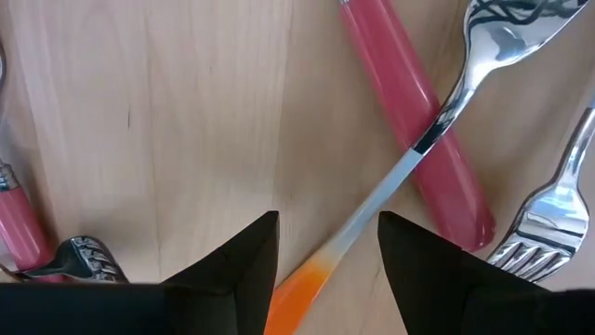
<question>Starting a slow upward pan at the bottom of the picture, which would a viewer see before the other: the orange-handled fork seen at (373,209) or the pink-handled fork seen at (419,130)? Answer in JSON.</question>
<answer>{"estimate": "the orange-handled fork"}</answer>
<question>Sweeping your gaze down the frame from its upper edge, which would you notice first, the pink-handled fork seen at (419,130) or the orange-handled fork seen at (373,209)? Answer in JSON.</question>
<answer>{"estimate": "the pink-handled fork"}</answer>
